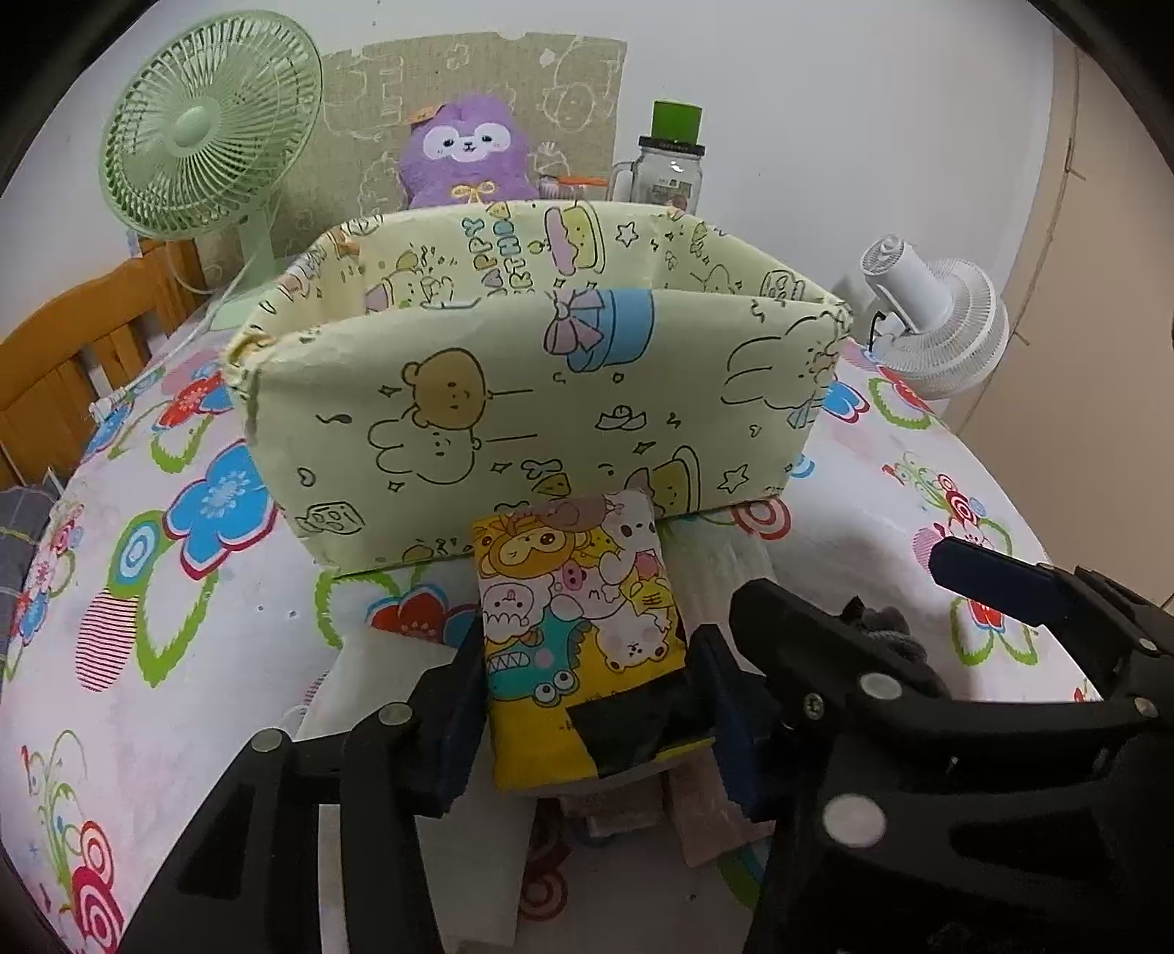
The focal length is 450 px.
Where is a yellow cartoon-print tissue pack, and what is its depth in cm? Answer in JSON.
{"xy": [579, 630], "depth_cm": 10.2}
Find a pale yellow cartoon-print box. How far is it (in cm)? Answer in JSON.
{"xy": [543, 410], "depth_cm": 11.5}
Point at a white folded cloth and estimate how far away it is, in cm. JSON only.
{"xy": [374, 690], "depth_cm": 10.8}
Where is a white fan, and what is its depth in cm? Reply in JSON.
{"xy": [938, 323], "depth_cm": 51.4}
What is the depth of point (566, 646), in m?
0.099
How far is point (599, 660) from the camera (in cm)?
9.8
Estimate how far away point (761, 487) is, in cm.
17.9
